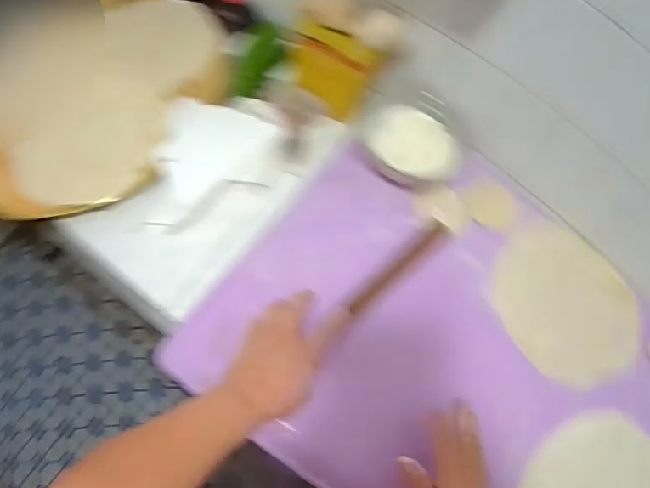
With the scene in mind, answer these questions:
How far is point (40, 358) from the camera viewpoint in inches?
50.35

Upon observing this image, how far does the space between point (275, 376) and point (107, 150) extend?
38.1 centimetres

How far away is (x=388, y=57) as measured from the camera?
2.185 feet

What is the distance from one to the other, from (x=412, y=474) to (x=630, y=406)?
383 mm

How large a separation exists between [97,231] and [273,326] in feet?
0.943

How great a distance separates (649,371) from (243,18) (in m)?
0.822

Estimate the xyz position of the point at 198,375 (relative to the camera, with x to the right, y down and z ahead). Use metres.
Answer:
(-0.144, 0.148, 0.571)

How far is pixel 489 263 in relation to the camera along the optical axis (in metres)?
0.674

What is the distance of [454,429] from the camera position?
51.1cm

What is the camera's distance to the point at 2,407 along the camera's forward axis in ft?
3.937

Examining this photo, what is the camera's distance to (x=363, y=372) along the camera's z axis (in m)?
0.602

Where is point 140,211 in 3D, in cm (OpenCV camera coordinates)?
(-22.9, -4.5, 63.2)

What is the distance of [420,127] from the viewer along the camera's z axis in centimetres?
72.0

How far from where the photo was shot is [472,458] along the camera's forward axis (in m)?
0.488

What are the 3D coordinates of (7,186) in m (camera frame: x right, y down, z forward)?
(-0.433, -0.094, 0.627)

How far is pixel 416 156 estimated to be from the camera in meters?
0.708
